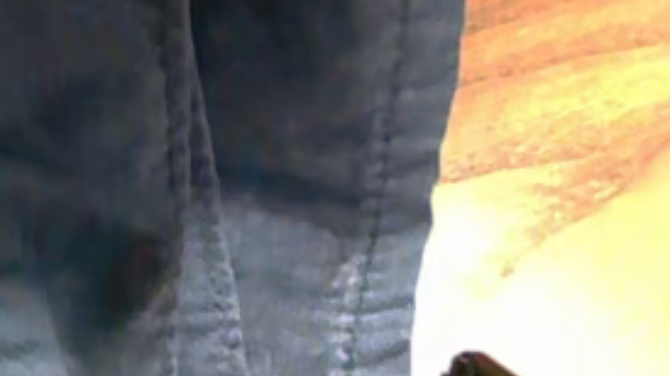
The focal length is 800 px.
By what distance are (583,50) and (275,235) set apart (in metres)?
0.058

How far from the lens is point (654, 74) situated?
138mm

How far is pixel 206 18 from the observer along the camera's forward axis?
0.364ft

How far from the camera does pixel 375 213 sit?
13.0 cm

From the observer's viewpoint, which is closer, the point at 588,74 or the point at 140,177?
the point at 140,177

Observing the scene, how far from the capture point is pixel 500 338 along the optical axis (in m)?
0.148

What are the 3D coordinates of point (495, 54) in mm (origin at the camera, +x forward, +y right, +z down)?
(130, 25, -21)

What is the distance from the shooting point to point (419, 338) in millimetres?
143

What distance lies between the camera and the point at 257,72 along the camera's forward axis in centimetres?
11.6

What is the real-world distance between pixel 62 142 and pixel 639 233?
10.0 centimetres

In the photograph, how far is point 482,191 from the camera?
0.137m

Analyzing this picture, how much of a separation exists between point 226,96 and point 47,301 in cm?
4.1

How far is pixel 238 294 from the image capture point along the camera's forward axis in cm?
12.7

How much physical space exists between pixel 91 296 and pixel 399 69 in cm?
5.8

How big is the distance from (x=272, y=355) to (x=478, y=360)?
4.4 centimetres

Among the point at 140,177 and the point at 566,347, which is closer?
the point at 140,177

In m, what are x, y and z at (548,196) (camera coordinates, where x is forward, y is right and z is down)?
(0.141, 0.035, 0.001)

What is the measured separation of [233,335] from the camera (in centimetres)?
12.8

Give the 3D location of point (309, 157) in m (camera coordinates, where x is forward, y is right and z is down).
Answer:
(0.124, -0.004, -0.005)

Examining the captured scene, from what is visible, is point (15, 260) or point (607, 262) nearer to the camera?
point (15, 260)
